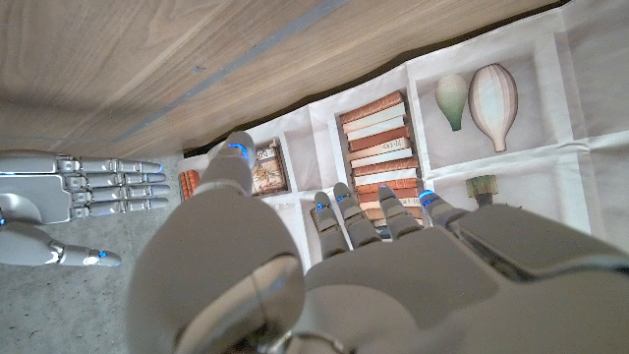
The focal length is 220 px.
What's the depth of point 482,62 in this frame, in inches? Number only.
13.5
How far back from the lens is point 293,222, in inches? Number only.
22.8
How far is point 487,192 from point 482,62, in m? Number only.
0.190
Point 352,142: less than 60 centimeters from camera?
yep
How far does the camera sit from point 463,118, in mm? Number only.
362
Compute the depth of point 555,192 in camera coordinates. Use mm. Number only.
323
